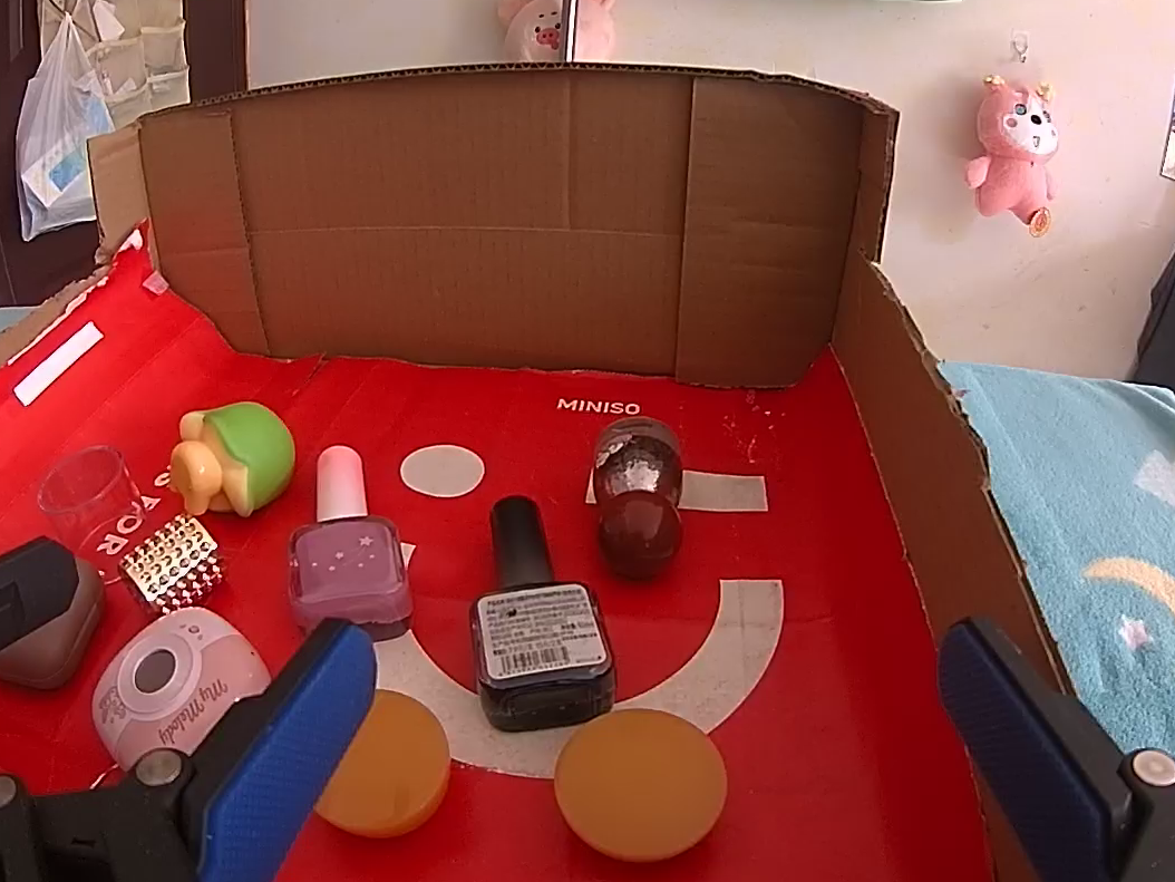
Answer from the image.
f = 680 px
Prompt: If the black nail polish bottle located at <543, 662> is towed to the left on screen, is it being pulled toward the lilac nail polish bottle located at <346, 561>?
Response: yes

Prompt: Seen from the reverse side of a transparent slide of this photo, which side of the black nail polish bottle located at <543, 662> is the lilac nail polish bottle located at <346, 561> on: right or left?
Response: right

